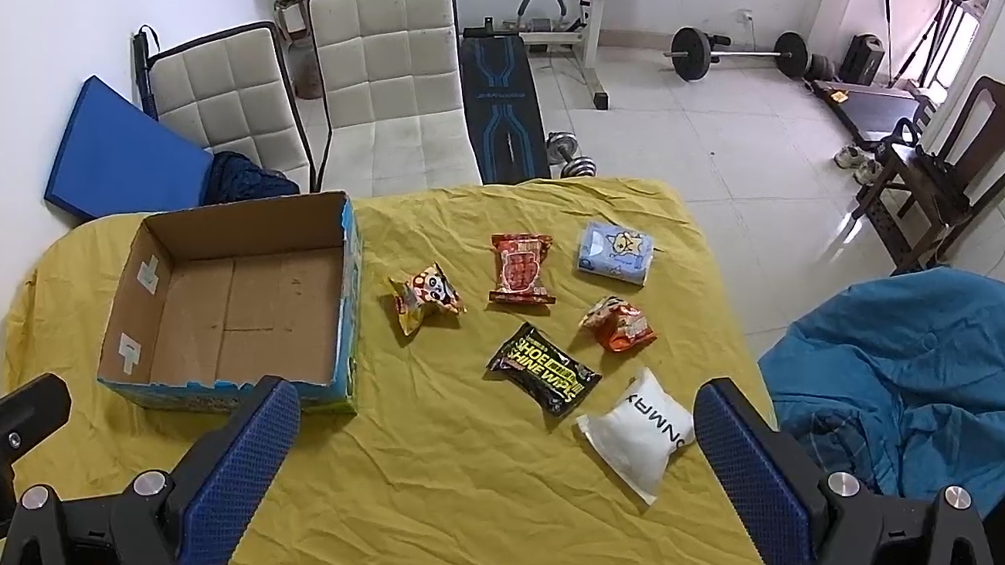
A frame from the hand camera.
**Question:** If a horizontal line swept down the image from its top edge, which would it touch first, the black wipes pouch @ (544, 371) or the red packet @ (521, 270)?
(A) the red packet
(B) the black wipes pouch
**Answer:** A

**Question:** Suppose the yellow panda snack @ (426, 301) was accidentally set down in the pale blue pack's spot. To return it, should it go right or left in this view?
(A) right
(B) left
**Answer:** B

